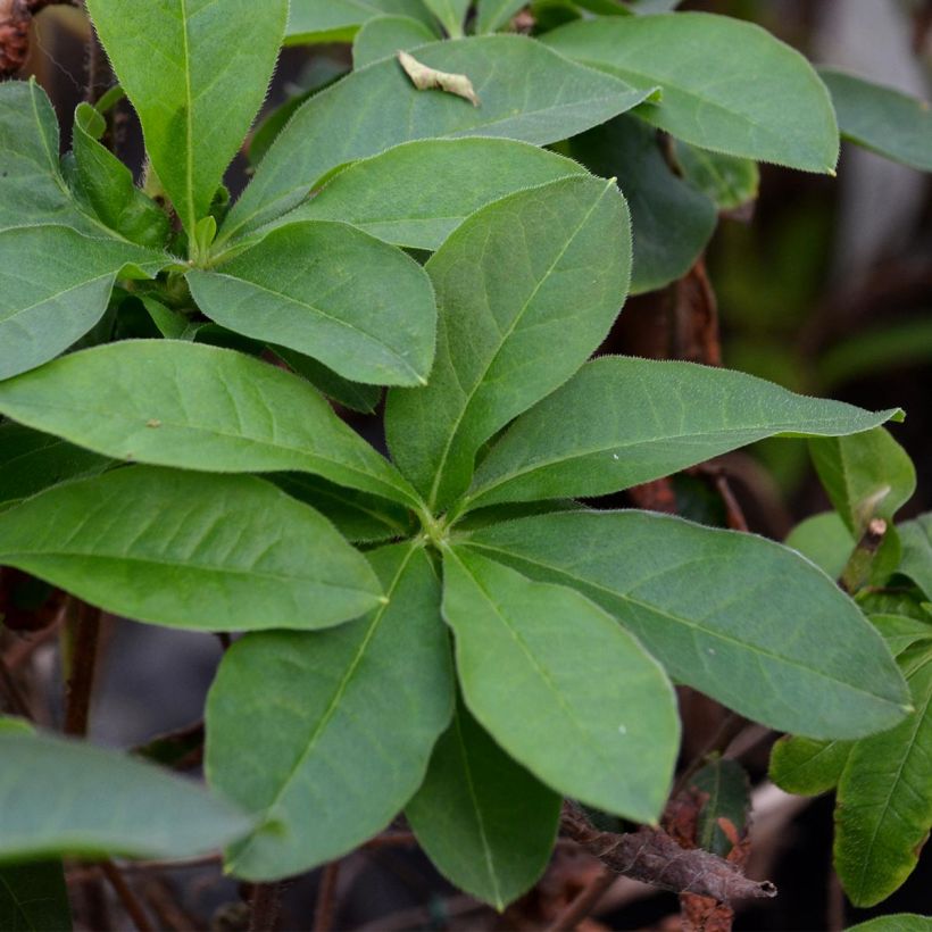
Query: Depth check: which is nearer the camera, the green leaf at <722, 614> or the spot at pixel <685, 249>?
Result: The green leaf at <722, 614>.
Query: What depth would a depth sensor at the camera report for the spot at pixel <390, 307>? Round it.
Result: 29 cm.
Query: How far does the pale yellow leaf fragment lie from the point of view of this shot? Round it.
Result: 33 cm.
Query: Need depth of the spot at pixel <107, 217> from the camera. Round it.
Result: 31 cm.
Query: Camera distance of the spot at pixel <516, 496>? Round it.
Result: 30 cm.
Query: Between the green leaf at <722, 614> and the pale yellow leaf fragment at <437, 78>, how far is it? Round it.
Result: 11 cm.
